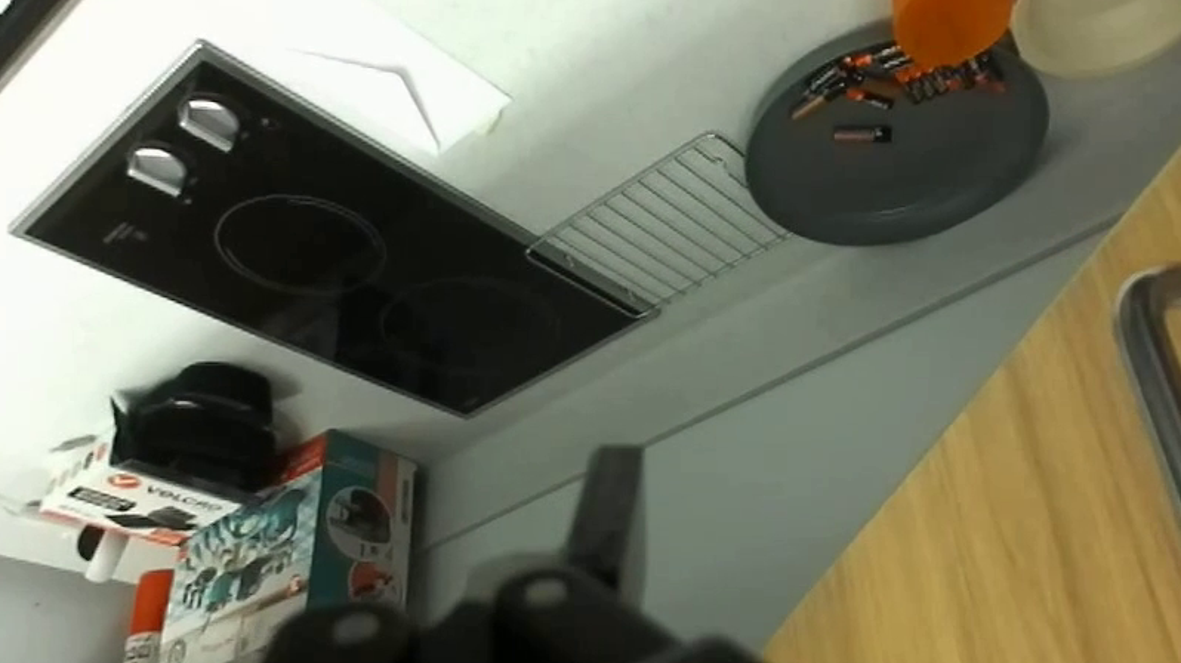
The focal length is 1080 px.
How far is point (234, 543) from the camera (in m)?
1.291
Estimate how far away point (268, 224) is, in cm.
95.6
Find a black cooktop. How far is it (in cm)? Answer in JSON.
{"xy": [239, 206], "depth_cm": 93.3}
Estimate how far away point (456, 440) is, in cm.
133.0
